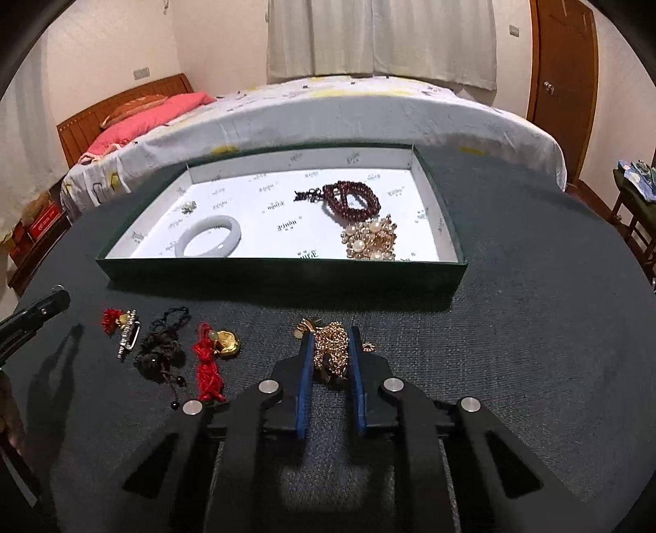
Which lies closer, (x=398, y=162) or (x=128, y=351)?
(x=128, y=351)

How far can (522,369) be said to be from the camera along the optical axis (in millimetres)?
114

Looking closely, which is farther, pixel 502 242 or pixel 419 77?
pixel 419 77

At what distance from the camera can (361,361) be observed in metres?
0.090

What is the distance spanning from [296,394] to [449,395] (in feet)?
0.294

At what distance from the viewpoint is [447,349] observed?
13.3 centimetres

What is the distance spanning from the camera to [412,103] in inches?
15.83

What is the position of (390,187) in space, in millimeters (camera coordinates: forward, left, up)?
(260, -66, 98)

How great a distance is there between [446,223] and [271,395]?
0.529ft

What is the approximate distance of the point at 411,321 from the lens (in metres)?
0.149

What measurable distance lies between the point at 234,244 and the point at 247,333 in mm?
93

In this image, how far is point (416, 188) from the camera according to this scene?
0.835 feet

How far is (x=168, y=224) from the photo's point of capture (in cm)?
25.7

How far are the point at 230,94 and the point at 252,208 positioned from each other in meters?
2.127

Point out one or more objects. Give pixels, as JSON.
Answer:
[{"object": "gold chain", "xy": [332, 349]}]

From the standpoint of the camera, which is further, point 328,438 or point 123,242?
point 123,242

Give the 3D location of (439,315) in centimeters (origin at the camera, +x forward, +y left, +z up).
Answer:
(14.9, -6.9, -2.5)

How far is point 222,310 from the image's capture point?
0.165 m
